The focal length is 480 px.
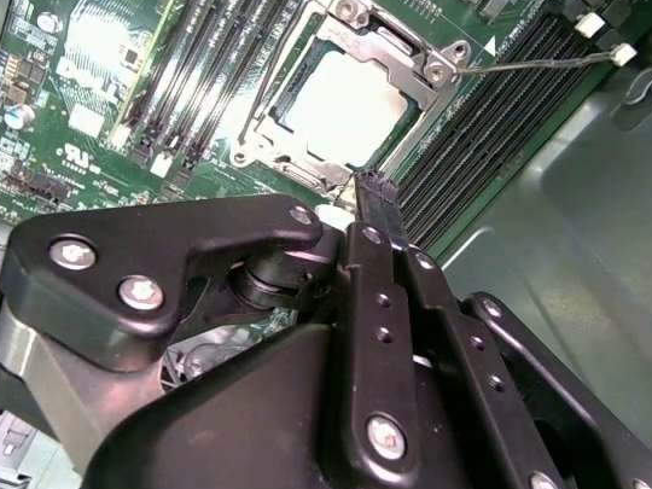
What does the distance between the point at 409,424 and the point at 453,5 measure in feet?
0.582

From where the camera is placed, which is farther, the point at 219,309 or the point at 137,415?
the point at 219,309

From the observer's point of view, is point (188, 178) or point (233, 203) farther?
point (188, 178)

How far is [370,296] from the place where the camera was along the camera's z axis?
95 mm

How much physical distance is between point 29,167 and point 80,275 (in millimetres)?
192

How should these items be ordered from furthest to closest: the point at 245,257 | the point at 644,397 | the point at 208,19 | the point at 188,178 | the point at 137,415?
1. the point at 188,178
2. the point at 208,19
3. the point at 644,397
4. the point at 245,257
5. the point at 137,415

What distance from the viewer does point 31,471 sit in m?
0.222

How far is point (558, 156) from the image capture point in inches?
8.82

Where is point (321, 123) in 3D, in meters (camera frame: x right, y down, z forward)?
(-0.002, -0.053, 0.210)

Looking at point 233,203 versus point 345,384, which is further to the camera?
point 233,203

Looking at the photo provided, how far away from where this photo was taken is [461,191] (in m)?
0.240

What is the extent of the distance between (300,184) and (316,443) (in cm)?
17.6

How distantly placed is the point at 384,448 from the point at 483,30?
0.611ft

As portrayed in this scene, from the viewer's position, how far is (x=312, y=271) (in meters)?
0.115

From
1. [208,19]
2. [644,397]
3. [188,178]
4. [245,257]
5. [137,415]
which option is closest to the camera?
[137,415]

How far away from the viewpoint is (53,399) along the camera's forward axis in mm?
69

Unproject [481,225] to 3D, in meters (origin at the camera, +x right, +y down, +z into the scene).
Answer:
(0.080, -0.010, 0.246)

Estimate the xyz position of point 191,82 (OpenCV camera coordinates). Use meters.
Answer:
(-0.057, -0.069, 0.202)

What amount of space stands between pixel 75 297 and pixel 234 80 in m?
0.156

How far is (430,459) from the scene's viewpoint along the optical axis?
0.074 meters

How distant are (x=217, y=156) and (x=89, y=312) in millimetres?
167

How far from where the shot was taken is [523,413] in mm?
80

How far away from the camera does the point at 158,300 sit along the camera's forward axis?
0.240 ft
